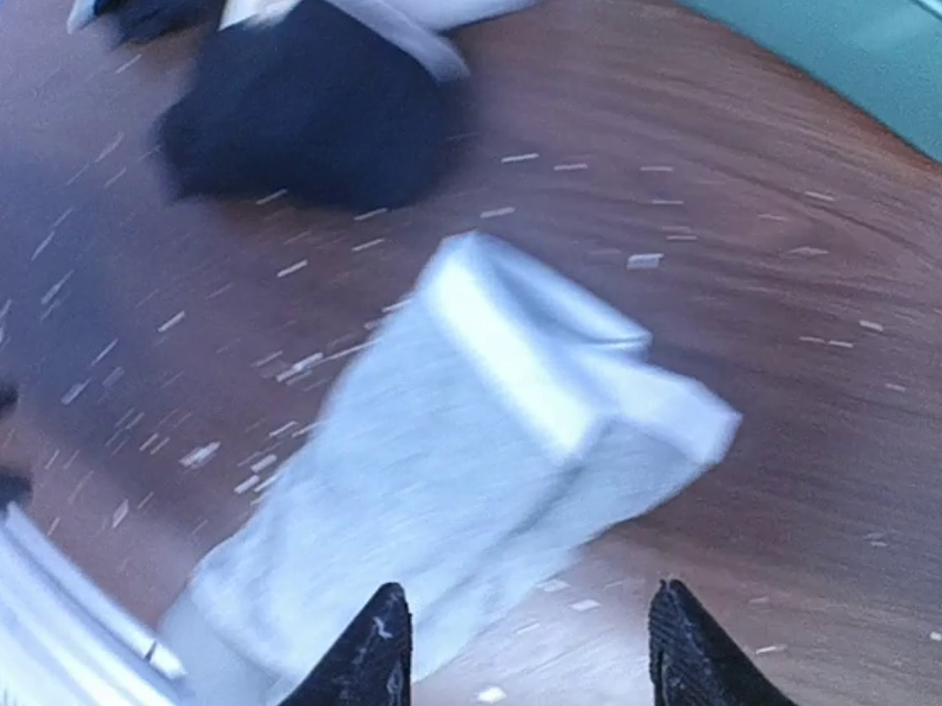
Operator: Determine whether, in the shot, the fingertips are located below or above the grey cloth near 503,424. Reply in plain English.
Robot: The fingertips appear below the grey cloth near 503,424 in the shot.
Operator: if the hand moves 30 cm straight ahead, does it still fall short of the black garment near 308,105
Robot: No.
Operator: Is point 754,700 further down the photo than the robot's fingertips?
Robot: Yes.
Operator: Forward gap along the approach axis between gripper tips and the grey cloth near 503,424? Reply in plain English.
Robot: In the pointing direction, the distance still to close between the jaws and the grey cloth near 503,424 is 8.9 cm.
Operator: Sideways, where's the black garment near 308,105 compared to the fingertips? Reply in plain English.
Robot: The left/right displacement of the black garment near 308,105 relative to the tool tip is 7.8 cm to the left.
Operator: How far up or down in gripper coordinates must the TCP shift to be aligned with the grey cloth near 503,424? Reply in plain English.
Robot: The up/down move of the end effector in its own frame that lines it up with the grey cloth near 503,424 is 2.1 cm down.
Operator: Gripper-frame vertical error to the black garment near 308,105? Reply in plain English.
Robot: For the arm to point straight at the black garment near 308,105, its up/down shift in the gripper's frame is 7.8 cm up.
